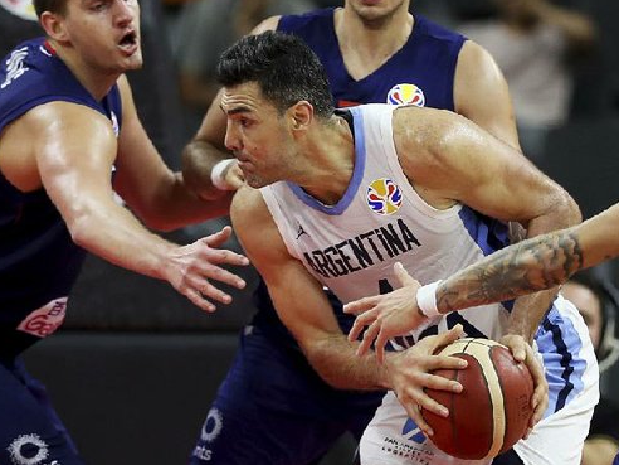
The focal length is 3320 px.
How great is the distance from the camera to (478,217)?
10.2 meters

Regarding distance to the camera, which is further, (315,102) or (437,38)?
(437,38)

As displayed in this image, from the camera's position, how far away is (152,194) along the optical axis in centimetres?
1189

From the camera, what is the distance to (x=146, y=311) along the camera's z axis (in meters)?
12.7

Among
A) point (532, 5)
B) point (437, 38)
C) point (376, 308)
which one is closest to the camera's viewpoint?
point (376, 308)

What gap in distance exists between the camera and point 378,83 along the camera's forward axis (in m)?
11.4

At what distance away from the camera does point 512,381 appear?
919 cm

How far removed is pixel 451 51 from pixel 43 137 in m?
2.01

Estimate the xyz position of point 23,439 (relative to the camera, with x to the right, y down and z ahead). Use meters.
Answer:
(-0.89, 0.64, 10.31)

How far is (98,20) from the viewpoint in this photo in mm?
10667

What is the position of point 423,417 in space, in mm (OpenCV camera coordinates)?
(320, 521, 9342)

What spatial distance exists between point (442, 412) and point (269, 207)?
1.35m

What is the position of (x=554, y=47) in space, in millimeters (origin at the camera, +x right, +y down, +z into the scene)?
(1472, -1113, 19942)

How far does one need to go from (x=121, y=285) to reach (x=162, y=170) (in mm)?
1018

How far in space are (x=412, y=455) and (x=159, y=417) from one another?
266 centimetres

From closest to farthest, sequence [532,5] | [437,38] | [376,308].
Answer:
[376,308] → [437,38] → [532,5]

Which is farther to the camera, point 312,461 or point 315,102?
point 312,461

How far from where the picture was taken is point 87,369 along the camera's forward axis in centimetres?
1274

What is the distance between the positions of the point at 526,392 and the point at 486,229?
1.06m

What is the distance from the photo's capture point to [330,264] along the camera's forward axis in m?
10.2

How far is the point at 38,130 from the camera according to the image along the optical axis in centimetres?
1010

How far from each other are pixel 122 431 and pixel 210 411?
1.26 metres
